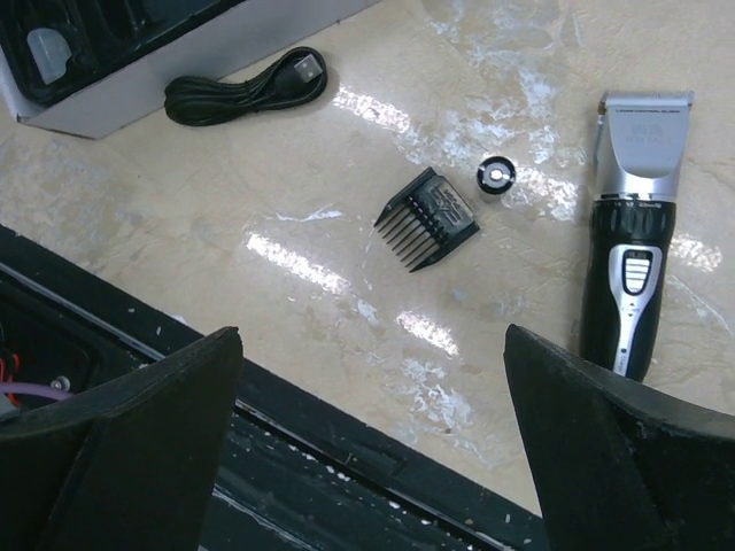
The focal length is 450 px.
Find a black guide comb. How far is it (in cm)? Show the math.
Position in the image: (427, 220)
Opposite edges: (393, 246), (458, 195)
Apparent size = √((458 - 393)² + (246 - 195)²) = 83 px
Real size ≈ 5.2 cm
Distance from the camera = focal length · real size / apparent size = 450 · 5.2 / 83 = 28.2 cm
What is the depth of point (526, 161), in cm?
27.1
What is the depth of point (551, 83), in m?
0.264
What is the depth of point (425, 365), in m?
0.299
